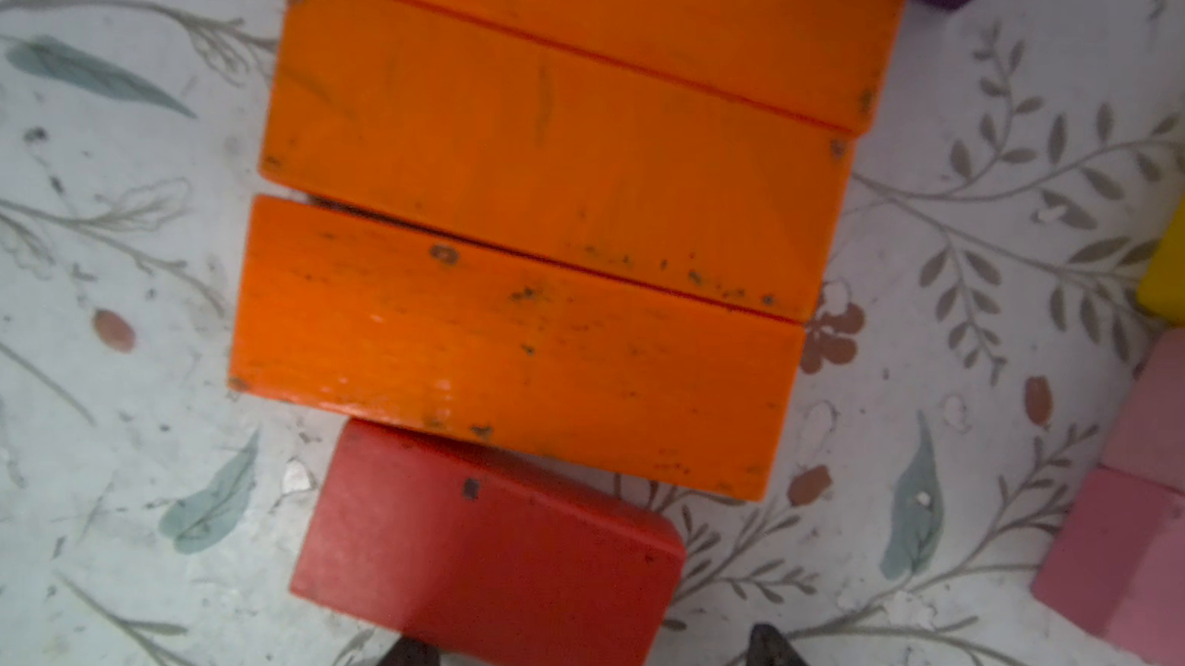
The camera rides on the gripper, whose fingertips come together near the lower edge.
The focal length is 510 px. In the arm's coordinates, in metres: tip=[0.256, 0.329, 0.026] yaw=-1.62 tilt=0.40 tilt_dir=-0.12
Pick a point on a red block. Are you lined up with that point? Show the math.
Red block: pixel (488, 559)
Where the gripper would land: (596, 657)
Gap right in the image ≈ -0.018 m
Gap up in the image ≈ 0.021 m
Image right, in the arm's axes = (cos(yaw), sin(yaw)) = (cos(-1.62), sin(-1.62)) = (-0.049, -0.999)
Image up, in the arm's axes = (-sin(yaw), cos(yaw)) = (0.999, -0.049)
Move = gap right × image right + gap up × image up = -0.018 × (-0.049, -0.999) + 0.021 × (0.999, -0.049) = (0.022, 0.017) m
Target = tip + move = (0.256, 0.329) + (0.022, 0.017) = (0.278, 0.346) m
Distance to move = √(0.022² + 0.017²) = 0.028 m
Lined up (within 0.02 m)? 0.028 ≥ 0.02, so no
